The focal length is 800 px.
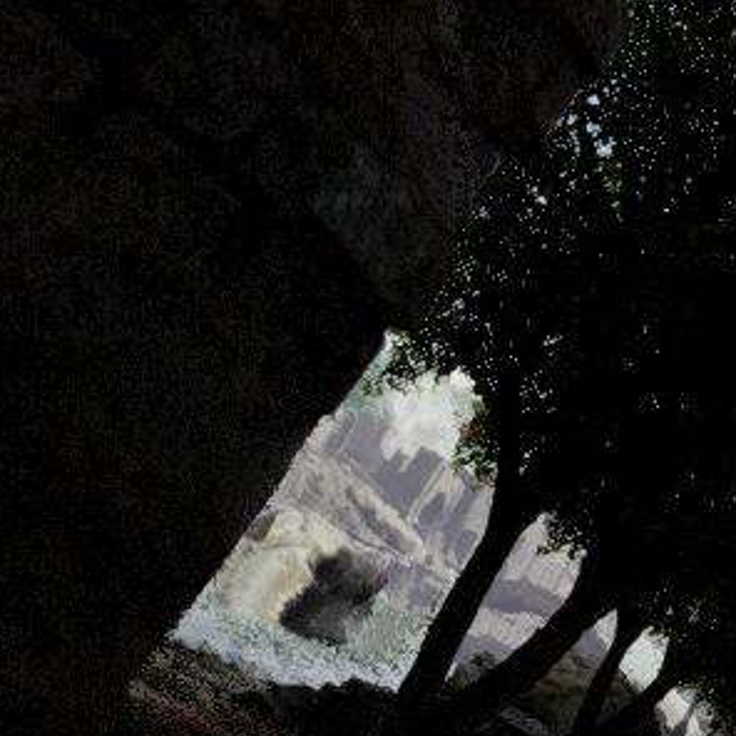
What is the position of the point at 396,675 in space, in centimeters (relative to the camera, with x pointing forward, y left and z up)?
(3043, -114, -1073)

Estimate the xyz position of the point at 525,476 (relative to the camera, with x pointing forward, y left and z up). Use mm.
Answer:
(8980, -1770, -1136)

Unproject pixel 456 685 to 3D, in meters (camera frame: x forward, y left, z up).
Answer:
(24.10, -2.60, -8.79)

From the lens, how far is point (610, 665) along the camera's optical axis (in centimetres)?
1678

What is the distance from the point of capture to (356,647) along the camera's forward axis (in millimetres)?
31809

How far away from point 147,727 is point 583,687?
63.3 feet

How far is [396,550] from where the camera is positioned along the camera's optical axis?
58564 millimetres

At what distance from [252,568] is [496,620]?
4609 centimetres

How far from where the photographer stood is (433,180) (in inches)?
112

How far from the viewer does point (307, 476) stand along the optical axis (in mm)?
53016

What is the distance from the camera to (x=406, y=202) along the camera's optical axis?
9.08 ft

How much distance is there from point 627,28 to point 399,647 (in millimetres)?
35064

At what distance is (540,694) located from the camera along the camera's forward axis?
1014 inches

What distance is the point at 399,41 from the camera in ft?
8.44

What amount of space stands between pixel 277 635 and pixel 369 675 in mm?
3418

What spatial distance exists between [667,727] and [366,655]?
39.1 metres

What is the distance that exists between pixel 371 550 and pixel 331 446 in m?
24.7

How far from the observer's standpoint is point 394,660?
3293 centimetres
